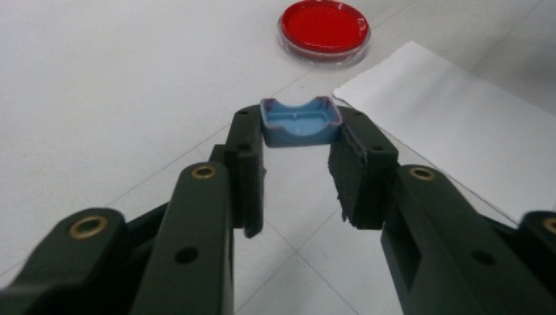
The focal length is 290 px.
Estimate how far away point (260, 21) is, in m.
0.27
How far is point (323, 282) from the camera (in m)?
0.14
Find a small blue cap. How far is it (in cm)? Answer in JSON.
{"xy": [300, 122], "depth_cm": 8.6}
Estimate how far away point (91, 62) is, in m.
0.23
